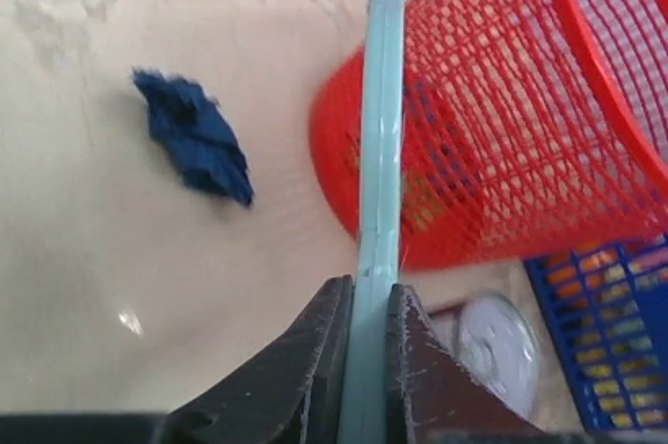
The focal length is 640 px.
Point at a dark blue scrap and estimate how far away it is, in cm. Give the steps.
Position in the image: (190, 128)
Opposite edges: (148, 71), (246, 206)
Size in pixels = √((246 − 148)² + (206 − 71)²) = 167 px
Actual size ≈ 9.0 cm
Depth = focal length × actual size ÷ size in pixels = 640 × 9.0 ÷ 167 = 34.5 cm
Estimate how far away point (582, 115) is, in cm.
31.4
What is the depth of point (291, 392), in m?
0.08
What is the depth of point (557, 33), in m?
0.31
